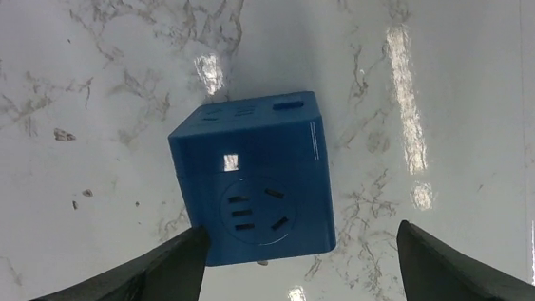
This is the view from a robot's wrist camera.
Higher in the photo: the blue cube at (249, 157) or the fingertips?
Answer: The blue cube at (249, 157).
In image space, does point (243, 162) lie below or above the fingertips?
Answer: Above.
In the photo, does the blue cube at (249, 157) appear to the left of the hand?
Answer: Yes.
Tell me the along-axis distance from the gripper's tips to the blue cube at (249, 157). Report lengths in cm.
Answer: 1.8 cm.
